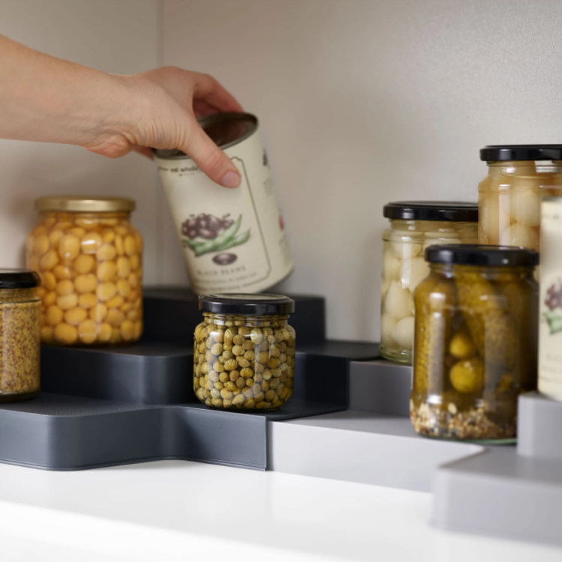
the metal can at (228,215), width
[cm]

Somewhere near 7.7 cm.

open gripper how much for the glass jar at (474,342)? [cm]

Approximately 7.0 cm.

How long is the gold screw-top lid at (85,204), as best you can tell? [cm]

It measures roughly 7.2 cm.

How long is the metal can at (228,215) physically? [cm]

Roughly 13.1 cm at its longest.

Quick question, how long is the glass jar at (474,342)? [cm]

It comes to about 11.2 cm.

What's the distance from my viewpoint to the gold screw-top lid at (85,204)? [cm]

About 92.6 cm.

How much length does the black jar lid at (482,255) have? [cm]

About 6.5 cm.

